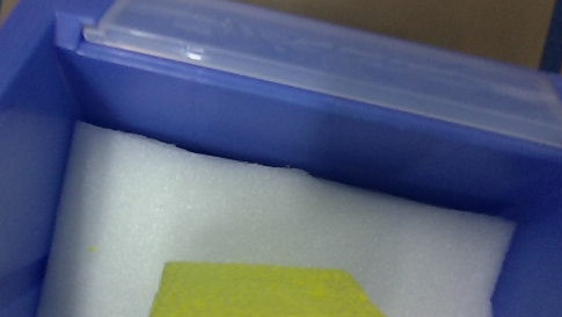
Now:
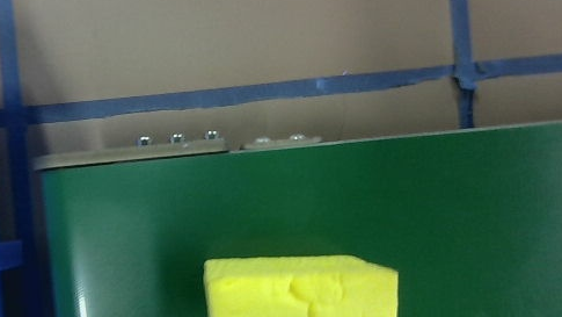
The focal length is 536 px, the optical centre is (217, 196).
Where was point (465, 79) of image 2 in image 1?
out of view
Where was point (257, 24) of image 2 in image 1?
out of view
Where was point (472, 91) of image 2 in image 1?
out of view
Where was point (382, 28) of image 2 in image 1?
out of view
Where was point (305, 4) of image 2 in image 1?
out of view
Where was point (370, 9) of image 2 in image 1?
out of view
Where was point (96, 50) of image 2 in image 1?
out of view
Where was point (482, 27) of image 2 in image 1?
out of view
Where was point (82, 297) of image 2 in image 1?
out of view
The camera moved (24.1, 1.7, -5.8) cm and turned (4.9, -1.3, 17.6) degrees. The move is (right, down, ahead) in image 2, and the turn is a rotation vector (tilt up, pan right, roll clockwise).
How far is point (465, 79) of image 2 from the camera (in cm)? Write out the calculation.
Match in image 1: out of view, so can't triangulate
Depth: about 28.2 cm
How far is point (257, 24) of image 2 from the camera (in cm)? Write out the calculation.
Match in image 1: out of view, so can't triangulate
Depth: about 28.4 cm
